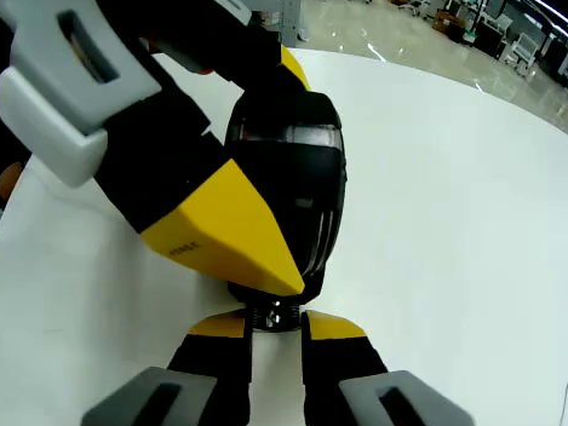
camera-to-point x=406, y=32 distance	240.5 cm
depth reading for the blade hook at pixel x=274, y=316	11.8 cm
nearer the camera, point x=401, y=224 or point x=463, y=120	point x=401, y=224
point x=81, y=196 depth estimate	15.4 cm
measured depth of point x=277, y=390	11.0 cm
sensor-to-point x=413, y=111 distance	23.3 cm
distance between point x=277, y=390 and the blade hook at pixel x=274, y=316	4.3 cm
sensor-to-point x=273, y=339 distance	12.4 cm
